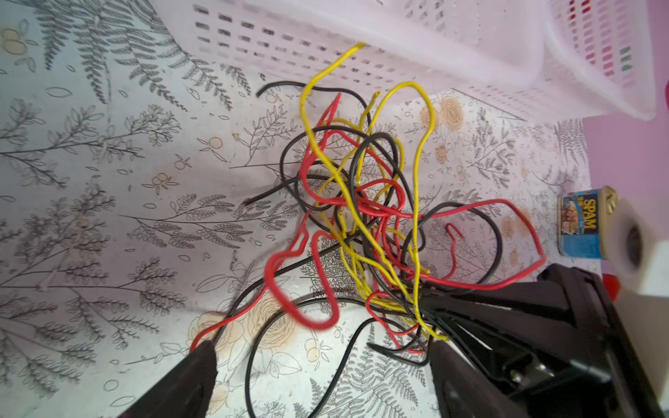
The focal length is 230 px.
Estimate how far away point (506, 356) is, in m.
0.147
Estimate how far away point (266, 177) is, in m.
0.180
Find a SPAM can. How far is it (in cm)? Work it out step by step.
Position in the image: (586, 208)
Edge pixels: (588, 190), (588, 257)
Apparent span = 257 - 190 = 67 px
Physical span ≈ 9.3 cm
Distance = focal length × physical span / apparent span = 230 × 9.3 / 67 = 31.9 cm
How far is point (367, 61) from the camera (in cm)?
14.9
